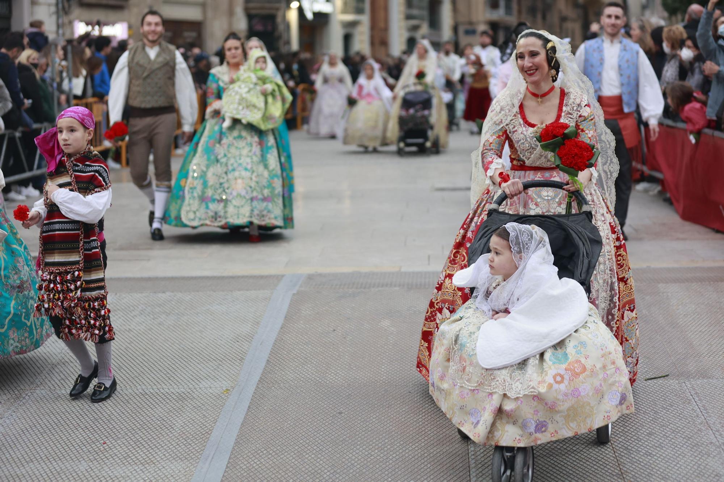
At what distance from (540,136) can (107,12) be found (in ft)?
73.9

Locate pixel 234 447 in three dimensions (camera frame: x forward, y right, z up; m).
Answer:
(3.91, -0.53, -0.86)

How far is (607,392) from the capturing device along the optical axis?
3291 millimetres

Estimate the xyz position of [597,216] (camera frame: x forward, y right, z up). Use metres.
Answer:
(4.16, 1.04, 0.11)

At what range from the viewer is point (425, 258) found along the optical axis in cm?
727

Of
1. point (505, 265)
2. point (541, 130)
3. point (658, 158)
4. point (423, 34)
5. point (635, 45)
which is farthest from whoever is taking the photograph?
point (423, 34)

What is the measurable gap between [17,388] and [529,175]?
105 inches

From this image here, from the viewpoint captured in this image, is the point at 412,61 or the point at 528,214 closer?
the point at 528,214

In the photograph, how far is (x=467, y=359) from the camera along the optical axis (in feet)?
10.9

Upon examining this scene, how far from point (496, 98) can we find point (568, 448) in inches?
66.4

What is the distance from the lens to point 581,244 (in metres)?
3.59

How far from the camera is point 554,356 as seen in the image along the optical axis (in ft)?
10.6

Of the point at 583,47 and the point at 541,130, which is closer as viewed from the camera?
the point at 541,130

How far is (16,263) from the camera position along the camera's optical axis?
4.61 m

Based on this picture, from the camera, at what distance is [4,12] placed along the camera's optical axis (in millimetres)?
17250

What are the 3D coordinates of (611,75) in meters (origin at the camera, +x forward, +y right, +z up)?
(7.42, 1.96, 1.30)

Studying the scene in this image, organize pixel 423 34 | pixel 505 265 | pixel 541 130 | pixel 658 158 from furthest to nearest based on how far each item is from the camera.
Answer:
pixel 423 34 → pixel 658 158 → pixel 541 130 → pixel 505 265

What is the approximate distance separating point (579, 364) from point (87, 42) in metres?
13.4

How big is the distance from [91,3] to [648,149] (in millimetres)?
16997

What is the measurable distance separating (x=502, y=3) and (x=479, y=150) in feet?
190

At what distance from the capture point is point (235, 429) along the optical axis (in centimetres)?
409

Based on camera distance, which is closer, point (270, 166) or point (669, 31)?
point (270, 166)

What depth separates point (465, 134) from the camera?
20.5 meters
